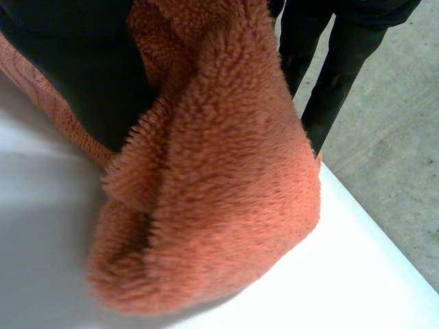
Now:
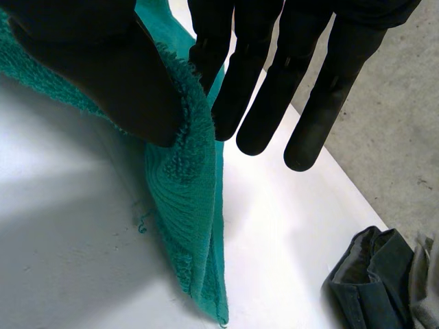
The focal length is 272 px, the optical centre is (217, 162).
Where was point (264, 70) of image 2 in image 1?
[333, 174]
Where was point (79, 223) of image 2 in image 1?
out of view
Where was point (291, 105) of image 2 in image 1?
[369, 216]
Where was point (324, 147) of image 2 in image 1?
[419, 273]
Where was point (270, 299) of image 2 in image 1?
out of view
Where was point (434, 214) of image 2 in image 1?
out of view
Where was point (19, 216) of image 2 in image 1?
out of view
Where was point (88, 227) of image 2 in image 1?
out of view
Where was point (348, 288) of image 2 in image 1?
out of view
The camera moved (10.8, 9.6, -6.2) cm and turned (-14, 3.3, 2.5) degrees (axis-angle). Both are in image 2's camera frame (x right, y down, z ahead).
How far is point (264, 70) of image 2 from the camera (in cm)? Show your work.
Same point in image 1: (333, 174)
Lens distortion: small
Without the rotation = (333, 174) rotated by (14, -3.3, -2.5) degrees = (316, 102)
Disparity in x = 316 − 264 = 52 px
Pixels from centre = 316 − 217 = 99 px
Depth = (focal length × move right − pixels from centre × move ahead) / disparity = (272 × 10.8 − 99 × (-6.2)) / 52 = (2937.6 − (-613.8)) / 52 = 3551.4 / 52 = 68.3 cm
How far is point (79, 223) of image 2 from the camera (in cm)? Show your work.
Same point in image 1: out of view, so can't triangulate
Estimated depth ≈ 14.2 cm
